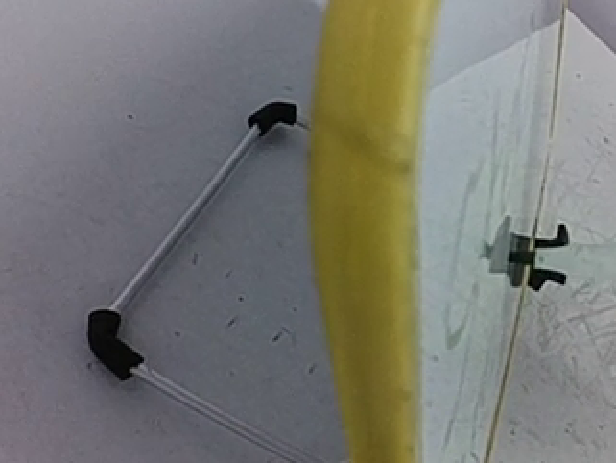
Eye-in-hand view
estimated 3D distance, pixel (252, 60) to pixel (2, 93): 13.5 cm.
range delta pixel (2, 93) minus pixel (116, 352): 4.8 cm.
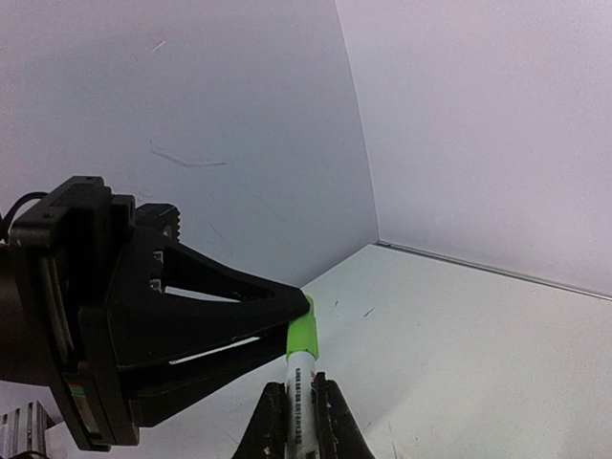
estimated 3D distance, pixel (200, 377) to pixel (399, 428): 27.0 cm.
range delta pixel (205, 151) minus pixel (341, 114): -16.3 cm.
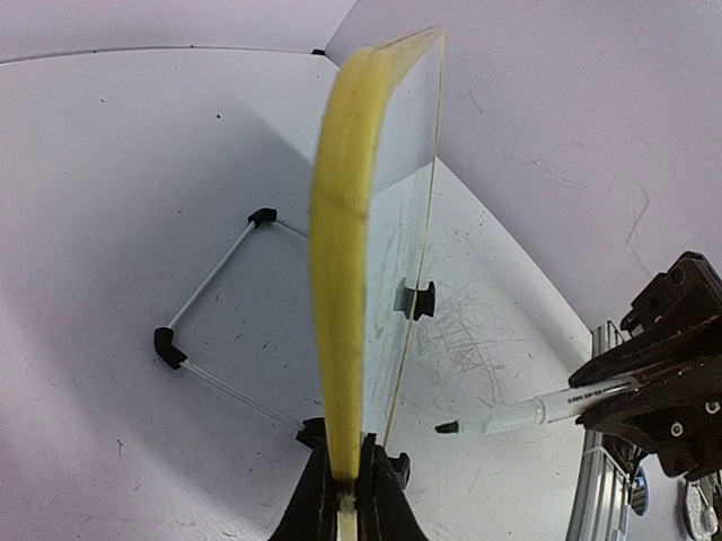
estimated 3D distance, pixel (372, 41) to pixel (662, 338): 70.5 cm.
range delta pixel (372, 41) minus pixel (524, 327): 20.5 cm.
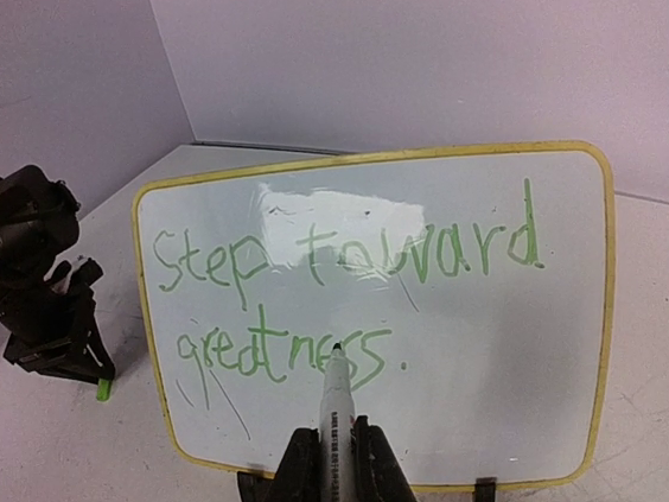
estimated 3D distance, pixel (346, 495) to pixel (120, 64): 88.3 cm.
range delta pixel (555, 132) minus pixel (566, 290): 28.8 cm.
